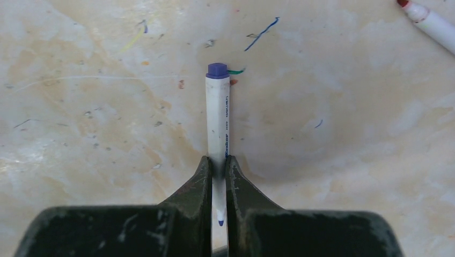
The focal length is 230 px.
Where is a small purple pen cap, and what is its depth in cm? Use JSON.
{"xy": [218, 73], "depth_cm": 12.4}
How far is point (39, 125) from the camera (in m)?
0.138
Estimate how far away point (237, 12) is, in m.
0.122
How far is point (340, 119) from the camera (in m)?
0.148
